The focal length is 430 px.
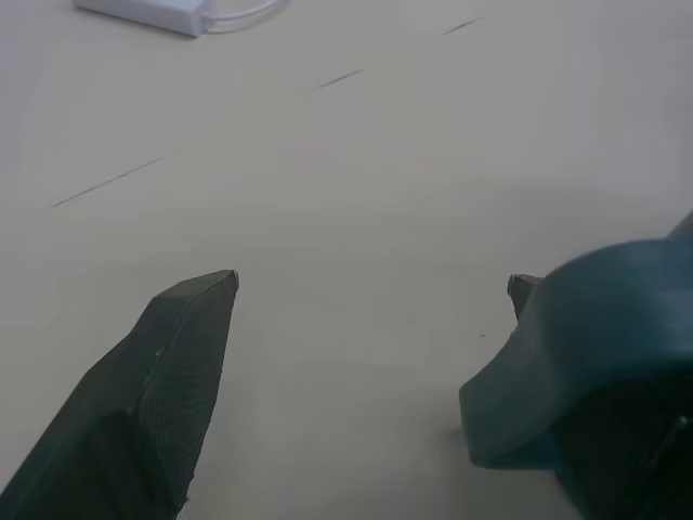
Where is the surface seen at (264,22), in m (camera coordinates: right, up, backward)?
(-0.047, 0.138, -0.244)

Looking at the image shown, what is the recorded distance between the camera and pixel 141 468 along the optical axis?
2.36 inches

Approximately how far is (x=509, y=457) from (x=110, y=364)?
0.223 ft

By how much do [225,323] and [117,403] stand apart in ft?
0.125

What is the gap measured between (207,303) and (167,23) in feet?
0.715

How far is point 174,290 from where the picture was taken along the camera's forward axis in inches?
3.08

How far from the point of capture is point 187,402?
0.231 feet

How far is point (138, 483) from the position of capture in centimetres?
6.0

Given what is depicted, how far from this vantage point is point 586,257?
0.226 feet

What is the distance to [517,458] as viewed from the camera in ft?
0.248

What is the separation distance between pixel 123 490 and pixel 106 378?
1.6 cm

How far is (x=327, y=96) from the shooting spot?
0.684ft

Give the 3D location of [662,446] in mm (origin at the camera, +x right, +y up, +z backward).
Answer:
(43, -25, -57)

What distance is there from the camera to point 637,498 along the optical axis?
0.062 metres

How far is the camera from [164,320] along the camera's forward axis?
68 millimetres

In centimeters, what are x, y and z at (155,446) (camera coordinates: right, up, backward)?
(-2.7, -2.7, -6.1)
